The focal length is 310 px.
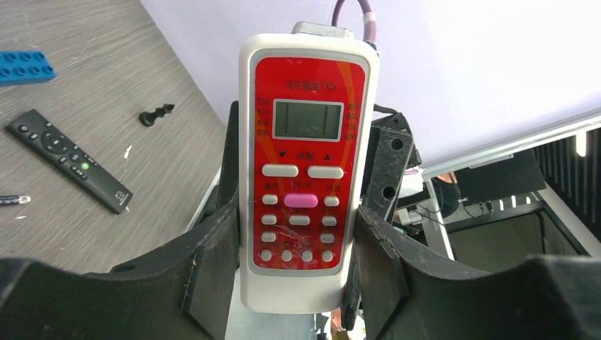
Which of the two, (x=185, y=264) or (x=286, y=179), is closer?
(x=185, y=264)

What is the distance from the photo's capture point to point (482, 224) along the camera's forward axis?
181.81 inches

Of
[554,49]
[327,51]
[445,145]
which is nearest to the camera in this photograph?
[327,51]

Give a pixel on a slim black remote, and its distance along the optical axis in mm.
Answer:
(71, 159), 363 mm

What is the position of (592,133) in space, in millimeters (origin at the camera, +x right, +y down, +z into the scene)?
(2968, -381, 3087)

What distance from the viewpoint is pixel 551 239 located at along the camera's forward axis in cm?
410.5

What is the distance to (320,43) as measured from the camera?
0.344ft

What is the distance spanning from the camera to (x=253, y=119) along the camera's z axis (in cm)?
11.3

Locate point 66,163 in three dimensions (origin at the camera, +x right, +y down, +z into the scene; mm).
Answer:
(-277, -8, 359)

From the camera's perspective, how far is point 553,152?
3.899 meters

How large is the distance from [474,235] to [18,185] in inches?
215.46

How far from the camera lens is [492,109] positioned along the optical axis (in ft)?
2.280

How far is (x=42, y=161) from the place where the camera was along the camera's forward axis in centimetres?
34.6

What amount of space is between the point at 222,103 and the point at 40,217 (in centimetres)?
46.7

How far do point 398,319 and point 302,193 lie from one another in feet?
0.201

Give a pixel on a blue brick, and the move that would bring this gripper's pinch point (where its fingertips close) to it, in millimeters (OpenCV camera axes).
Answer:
[25,67], offset (-310, -136, 195)

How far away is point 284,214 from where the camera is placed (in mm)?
127

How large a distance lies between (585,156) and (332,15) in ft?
13.250

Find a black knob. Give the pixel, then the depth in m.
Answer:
(156,115), 0.504 m

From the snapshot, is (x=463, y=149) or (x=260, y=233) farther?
(x=463, y=149)
